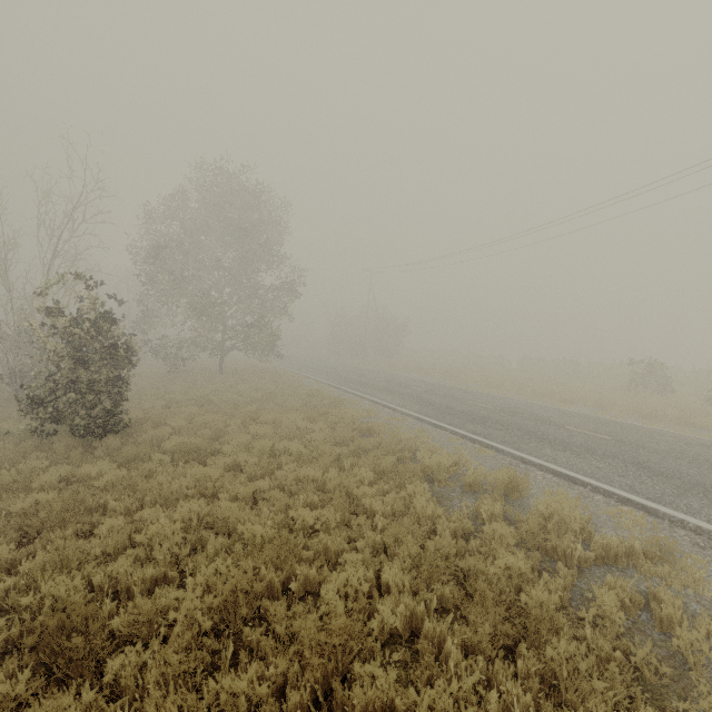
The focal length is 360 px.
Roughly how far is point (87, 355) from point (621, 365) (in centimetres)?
3180

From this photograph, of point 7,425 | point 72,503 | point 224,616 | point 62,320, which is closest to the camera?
point 224,616

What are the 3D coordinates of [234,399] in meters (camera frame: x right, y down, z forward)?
(-6.02, 2.17, 17.59)

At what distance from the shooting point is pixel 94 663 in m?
3.53

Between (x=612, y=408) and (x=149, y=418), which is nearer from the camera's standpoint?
(x=149, y=418)

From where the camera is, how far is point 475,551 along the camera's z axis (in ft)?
18.8

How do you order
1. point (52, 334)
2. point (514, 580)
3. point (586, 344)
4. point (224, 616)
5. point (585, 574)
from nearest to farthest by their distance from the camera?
point (224, 616) → point (514, 580) → point (585, 574) → point (52, 334) → point (586, 344)

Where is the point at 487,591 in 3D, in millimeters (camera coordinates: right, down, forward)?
(1607, 2868, 4340)

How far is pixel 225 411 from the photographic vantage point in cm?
1435

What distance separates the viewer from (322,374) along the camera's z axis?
91.6ft

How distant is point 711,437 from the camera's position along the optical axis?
40.5ft

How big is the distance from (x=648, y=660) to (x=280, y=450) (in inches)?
323

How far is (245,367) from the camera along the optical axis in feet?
101

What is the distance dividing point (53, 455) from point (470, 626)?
34.2 ft

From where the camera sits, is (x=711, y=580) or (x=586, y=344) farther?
(x=586, y=344)

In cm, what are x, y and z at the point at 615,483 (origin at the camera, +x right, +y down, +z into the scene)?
(593, 291, 812)

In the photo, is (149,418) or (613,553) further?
(149,418)

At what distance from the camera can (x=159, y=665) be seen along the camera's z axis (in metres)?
3.54

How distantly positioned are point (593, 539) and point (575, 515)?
0.84m

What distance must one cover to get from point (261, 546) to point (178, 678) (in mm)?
2158
